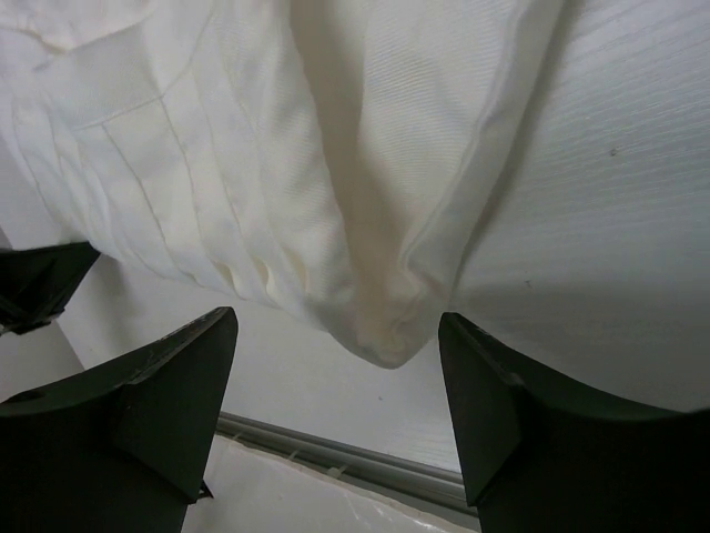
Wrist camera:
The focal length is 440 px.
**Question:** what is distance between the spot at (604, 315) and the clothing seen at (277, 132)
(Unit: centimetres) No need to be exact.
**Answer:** 13 cm

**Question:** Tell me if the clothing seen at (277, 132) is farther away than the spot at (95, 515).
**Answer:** yes

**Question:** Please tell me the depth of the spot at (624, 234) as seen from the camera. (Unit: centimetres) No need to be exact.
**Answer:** 12 cm

